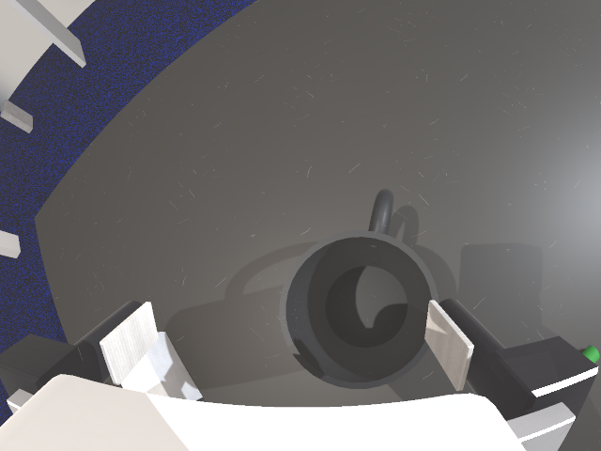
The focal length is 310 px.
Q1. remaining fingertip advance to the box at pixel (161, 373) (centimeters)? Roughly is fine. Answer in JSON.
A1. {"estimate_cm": 11}

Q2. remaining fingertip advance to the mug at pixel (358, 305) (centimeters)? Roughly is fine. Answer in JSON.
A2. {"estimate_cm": 13}

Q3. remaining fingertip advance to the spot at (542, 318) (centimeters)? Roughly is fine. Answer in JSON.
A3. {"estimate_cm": 10}

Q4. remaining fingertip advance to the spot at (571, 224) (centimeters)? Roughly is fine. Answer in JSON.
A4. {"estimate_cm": 12}

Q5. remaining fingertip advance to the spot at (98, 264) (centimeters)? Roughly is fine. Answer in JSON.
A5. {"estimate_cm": 20}

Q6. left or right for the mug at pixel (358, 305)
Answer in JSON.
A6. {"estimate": "right"}

